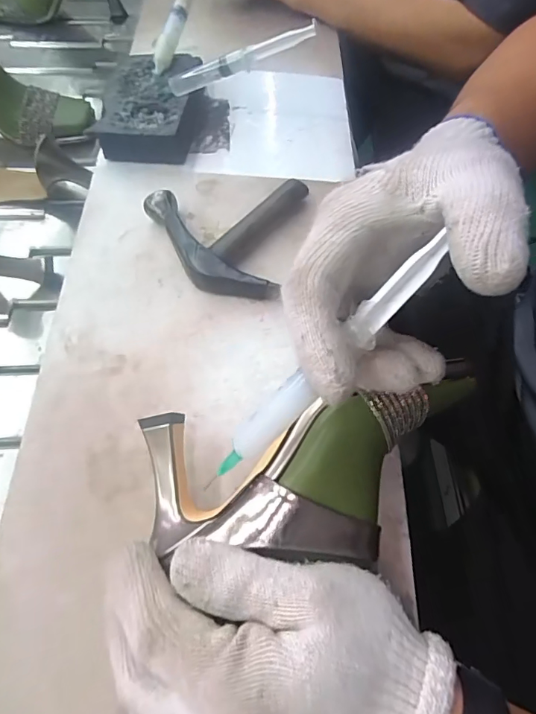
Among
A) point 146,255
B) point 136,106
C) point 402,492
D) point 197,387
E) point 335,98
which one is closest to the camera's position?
point 402,492

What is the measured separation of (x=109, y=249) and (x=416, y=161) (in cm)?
28.7

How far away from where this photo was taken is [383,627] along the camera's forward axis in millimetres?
209

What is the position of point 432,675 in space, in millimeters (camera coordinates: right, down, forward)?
(72, 135, 199)

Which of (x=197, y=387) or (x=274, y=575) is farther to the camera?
(x=197, y=387)

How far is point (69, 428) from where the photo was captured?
325 mm

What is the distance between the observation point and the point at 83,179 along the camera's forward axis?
474 millimetres

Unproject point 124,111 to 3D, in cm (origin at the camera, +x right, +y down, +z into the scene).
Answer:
(-13.2, -23.4, 43.0)

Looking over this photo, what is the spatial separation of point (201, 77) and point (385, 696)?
1.547 ft

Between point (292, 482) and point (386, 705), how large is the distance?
0.098 m

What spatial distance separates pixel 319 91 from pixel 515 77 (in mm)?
258

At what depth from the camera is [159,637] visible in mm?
203

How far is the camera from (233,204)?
1.348 ft

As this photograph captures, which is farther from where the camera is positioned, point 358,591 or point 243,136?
point 243,136

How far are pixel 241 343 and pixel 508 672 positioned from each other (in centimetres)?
34.6

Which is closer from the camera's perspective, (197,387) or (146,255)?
(197,387)

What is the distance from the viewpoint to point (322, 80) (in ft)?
1.622

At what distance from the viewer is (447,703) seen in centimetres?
19.2

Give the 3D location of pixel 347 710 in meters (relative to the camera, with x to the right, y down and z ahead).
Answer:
(0.033, 0.139, 0.188)

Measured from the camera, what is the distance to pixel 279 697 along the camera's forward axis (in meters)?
0.184

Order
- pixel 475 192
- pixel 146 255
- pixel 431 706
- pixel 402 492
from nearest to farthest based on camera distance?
pixel 475 192 < pixel 431 706 < pixel 402 492 < pixel 146 255

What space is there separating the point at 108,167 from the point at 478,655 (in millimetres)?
551

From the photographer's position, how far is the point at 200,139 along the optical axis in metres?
0.453
